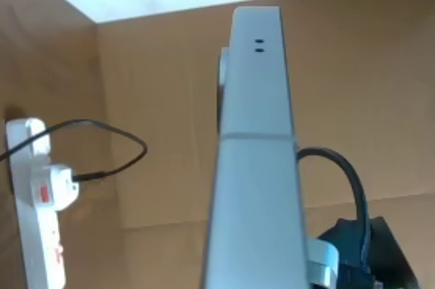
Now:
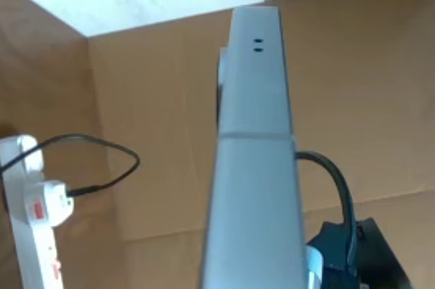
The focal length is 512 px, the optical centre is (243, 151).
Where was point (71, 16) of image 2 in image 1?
[82, 1]
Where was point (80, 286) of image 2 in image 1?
[81, 271]
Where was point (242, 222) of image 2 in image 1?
moved
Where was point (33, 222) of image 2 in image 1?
[38, 205]
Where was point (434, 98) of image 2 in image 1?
out of view
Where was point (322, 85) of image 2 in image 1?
[330, 83]
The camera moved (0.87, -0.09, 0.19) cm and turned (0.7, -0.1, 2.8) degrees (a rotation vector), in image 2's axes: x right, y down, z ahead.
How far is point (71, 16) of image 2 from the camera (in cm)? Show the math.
Match in image 1: (82, 1)
Lens distortion: small
Without the rotation = (82, 1) rotated by (-0.7, 0.1, -2.8) degrees = (77, 16)
Parallax in x = 77 - 71 = 6 px, too small to triangulate
Depth ~ 86.5 cm
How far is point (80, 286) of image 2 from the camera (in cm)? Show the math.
Match in image 1: (81, 271)
Lens distortion: small
Without the rotation = (81, 271) rotated by (-0.7, 0.1, -2.8) degrees = (88, 285)
Parallax in x = 88 - 80 = 8 px, too small to triangulate
Depth ~ 75.0 cm
